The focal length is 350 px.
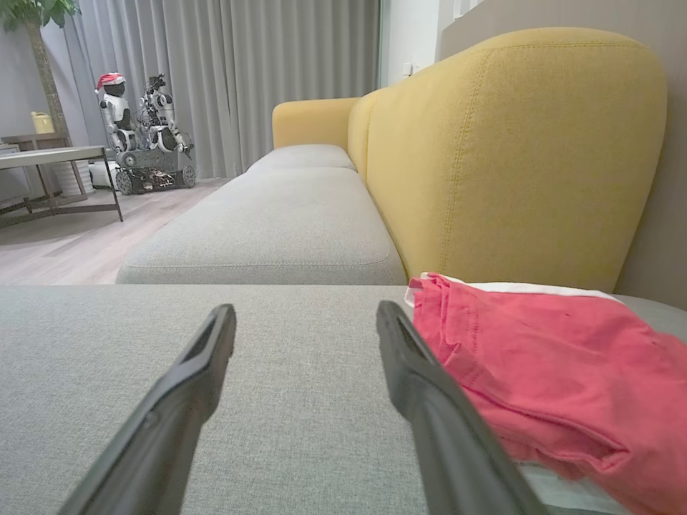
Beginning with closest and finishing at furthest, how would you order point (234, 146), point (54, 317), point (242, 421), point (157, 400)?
point (157, 400), point (242, 421), point (54, 317), point (234, 146)

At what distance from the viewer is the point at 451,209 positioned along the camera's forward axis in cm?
56.2

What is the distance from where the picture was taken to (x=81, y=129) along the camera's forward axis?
3264 mm

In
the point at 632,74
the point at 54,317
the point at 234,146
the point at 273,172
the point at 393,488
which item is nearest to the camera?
the point at 393,488

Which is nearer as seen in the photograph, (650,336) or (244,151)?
(650,336)

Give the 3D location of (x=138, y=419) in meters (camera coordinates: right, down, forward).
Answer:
(-0.040, 0.032, 0.062)

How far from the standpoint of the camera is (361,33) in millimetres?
3351

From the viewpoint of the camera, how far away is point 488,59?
1.684ft

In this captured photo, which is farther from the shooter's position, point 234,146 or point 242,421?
point 234,146

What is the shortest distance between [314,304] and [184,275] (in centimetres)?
33.7

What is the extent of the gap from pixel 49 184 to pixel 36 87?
1.002 meters

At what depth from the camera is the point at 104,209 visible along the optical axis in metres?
2.140

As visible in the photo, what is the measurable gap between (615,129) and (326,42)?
3.405 meters

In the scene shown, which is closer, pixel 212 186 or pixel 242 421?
pixel 242 421

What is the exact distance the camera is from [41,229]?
201.3 cm

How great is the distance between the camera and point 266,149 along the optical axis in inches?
143.72

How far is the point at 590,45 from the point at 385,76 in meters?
2.811

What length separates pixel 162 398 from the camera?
0.068 m

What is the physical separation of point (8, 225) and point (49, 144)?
76.9 cm

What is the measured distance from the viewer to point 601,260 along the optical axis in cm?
57.7

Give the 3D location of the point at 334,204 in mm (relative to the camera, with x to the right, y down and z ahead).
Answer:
(-24, -131, 901)

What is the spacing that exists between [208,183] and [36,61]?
1675 millimetres

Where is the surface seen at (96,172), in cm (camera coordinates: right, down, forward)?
(-232.3, -81.1, 312.8)
